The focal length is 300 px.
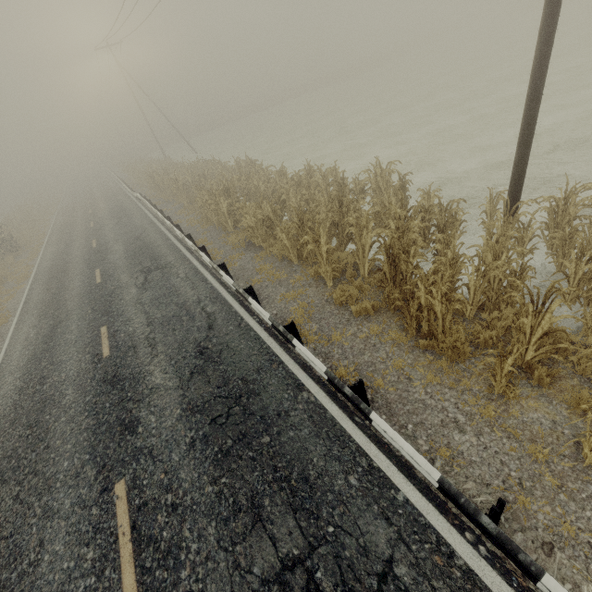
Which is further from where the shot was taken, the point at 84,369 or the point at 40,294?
the point at 40,294

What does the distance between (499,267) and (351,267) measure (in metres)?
3.51

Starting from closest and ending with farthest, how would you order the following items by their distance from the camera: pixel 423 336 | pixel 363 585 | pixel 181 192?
pixel 363 585 → pixel 423 336 → pixel 181 192

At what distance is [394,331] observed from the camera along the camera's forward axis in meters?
6.21

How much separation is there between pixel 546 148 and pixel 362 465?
1427 centimetres

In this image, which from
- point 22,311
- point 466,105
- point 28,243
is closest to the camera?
point 22,311

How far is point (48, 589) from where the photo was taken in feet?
13.8

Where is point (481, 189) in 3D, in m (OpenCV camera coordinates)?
(6.68, -3.85, 10.66)

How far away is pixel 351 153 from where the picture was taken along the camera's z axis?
1938cm

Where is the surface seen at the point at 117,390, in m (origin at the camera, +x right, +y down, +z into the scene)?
(-4.20, 2.24, 6.98)

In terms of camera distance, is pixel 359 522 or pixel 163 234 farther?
pixel 163 234

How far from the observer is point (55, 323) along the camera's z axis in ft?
35.8

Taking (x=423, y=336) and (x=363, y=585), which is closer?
(x=363, y=585)

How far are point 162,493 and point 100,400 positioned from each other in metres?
3.32

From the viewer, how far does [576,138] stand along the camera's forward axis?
11.6 metres

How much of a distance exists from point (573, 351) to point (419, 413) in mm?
2850

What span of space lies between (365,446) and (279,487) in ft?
4.65

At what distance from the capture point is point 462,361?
516 cm

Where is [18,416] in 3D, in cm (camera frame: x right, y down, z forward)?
(-698, 303, 744)

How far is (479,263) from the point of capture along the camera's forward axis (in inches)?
213

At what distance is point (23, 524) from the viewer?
201 inches

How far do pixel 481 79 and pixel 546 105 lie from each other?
42.0 feet
